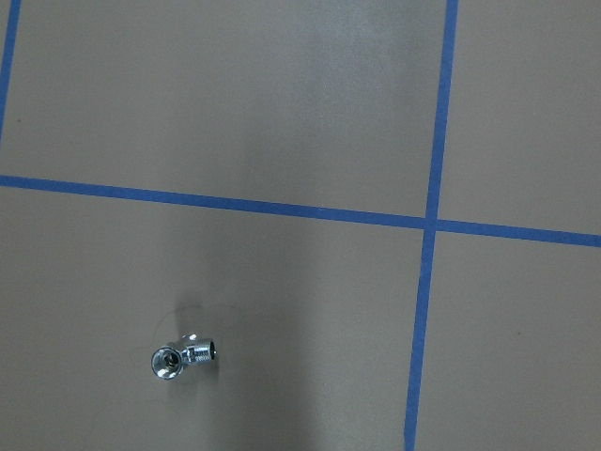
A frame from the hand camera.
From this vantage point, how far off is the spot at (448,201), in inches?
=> 14.8
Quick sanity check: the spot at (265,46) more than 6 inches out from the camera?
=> Yes
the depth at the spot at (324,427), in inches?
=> 14.7
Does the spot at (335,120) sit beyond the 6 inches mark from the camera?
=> Yes
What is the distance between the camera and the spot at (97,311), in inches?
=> 15.4
